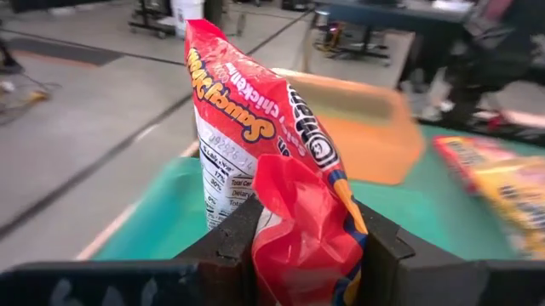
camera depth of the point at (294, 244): 6.9 centimetres
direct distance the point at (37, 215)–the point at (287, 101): 172.6 centimetres
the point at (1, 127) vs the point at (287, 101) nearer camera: the point at (287, 101)
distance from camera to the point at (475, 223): 31.7 centimetres
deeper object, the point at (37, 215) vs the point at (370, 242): the point at (37, 215)
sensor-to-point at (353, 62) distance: 339.5 centimetres
